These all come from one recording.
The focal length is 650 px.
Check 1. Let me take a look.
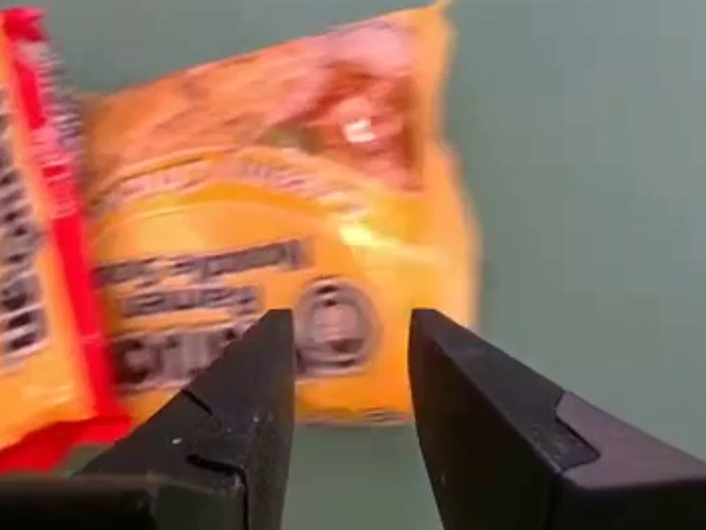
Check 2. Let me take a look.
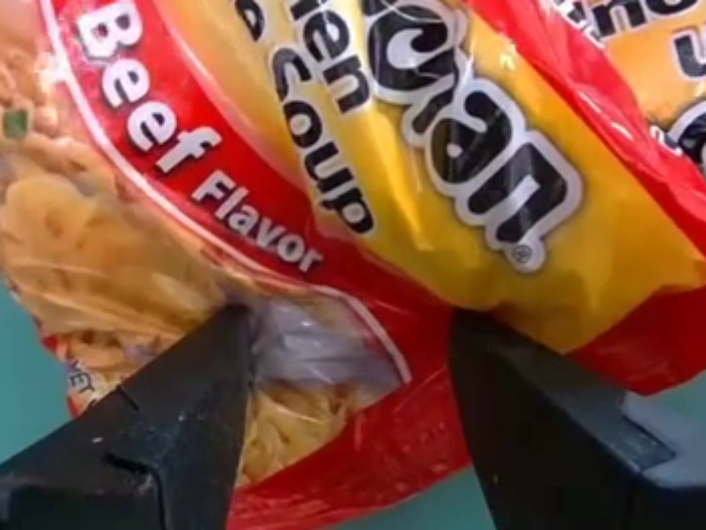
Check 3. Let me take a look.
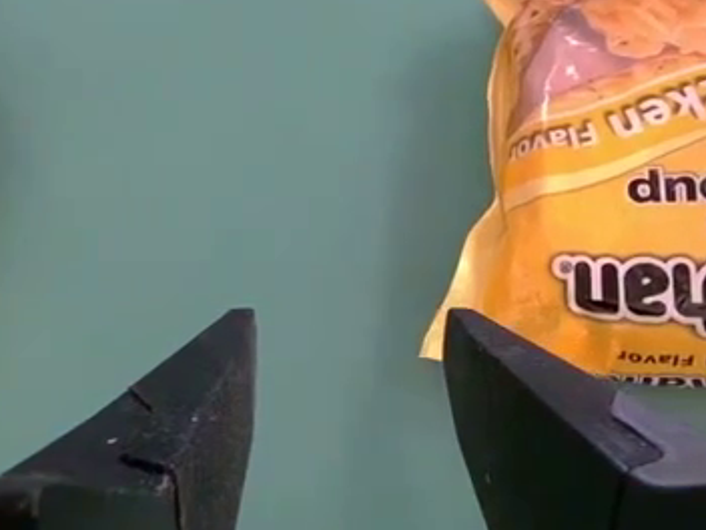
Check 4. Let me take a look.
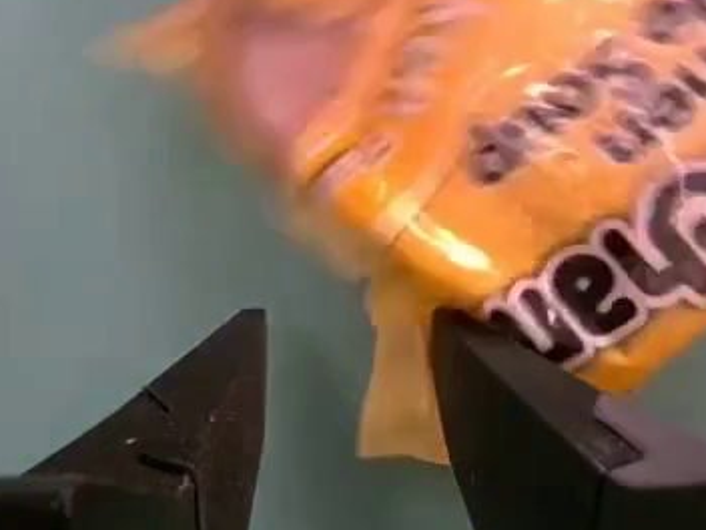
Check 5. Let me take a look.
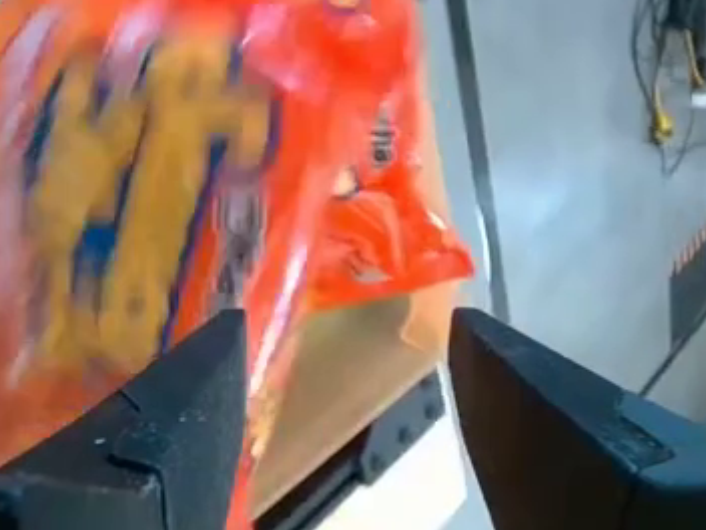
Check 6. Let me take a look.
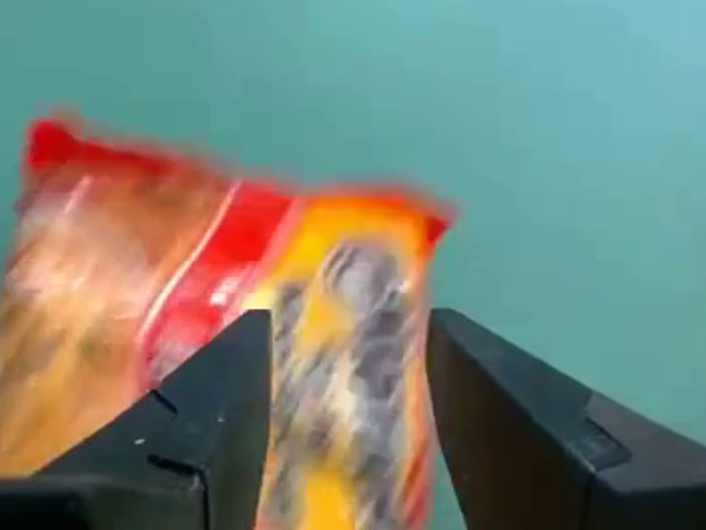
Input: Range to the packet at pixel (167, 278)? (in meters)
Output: Approx. 0.15 metres.
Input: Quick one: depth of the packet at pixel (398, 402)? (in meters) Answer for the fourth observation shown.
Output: Approx. 0.11 metres.
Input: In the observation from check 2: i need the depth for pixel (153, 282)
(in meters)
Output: Approx. 0.10 metres.
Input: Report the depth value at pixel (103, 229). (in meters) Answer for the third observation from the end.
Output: Approx. 0.14 metres.
